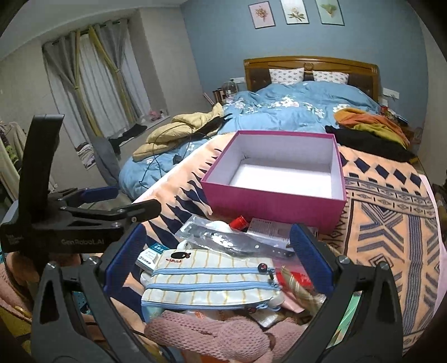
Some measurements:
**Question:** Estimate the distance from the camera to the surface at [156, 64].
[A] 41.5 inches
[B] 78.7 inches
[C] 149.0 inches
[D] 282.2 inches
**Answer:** B

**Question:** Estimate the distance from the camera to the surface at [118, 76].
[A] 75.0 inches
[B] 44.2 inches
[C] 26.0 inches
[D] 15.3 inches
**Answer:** A

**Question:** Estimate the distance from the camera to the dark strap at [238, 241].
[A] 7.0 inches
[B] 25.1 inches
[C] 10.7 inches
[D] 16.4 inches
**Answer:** C

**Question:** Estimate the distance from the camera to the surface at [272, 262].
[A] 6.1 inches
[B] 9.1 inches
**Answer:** B

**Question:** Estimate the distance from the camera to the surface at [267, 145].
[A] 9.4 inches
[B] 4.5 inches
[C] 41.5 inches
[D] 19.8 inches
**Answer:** D

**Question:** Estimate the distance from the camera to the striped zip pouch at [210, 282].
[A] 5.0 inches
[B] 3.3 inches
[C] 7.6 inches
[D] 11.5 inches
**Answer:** C

